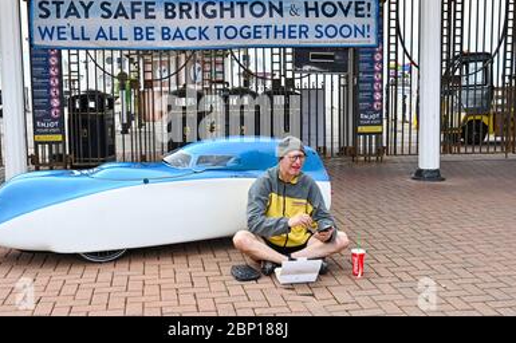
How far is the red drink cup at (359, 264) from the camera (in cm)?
485.5
